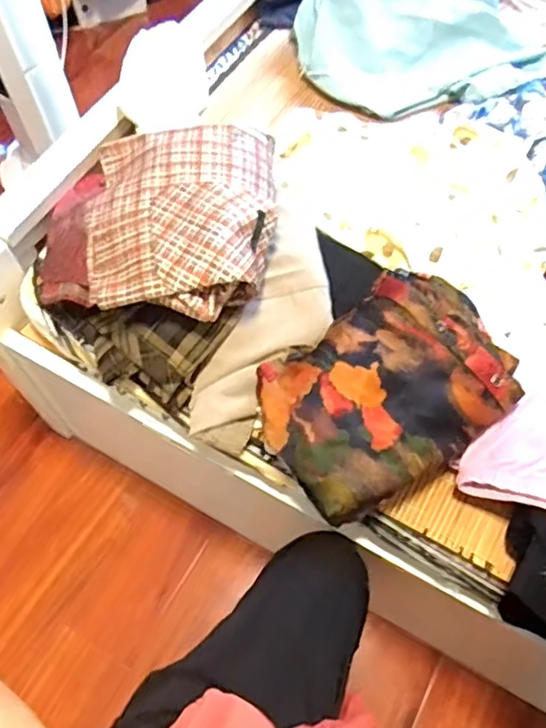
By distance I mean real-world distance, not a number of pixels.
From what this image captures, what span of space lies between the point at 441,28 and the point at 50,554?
1127 mm

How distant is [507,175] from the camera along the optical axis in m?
0.898

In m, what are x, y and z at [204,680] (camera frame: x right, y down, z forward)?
(-0.063, 0.291, 0.546)

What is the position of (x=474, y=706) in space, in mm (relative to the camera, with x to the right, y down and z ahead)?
(320, 544, 929)

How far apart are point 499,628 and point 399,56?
993 millimetres

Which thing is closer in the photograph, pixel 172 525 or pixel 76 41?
pixel 172 525

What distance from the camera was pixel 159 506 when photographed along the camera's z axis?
1.126 metres

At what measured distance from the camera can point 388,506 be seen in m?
0.702

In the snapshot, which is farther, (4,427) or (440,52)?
(4,427)

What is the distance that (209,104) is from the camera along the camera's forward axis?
3.327 feet

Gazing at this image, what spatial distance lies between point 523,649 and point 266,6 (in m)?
1.199

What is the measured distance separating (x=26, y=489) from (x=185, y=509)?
0.993 feet

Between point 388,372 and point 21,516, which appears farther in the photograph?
point 21,516

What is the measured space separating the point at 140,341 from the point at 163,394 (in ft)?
0.232

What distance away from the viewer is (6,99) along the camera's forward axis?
129.2 cm

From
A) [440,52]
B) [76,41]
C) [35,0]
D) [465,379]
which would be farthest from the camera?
[76,41]

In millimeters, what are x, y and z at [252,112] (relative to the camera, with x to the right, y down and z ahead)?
(-33, -407, 1007)

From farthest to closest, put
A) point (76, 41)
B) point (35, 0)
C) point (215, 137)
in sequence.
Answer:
point (76, 41)
point (35, 0)
point (215, 137)

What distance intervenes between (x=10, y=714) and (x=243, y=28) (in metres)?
1.128

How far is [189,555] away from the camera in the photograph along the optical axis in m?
1.076

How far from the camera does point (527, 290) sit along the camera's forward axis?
0.783 m

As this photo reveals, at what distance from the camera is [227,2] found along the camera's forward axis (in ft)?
3.440

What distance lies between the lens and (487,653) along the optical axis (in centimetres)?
103.2
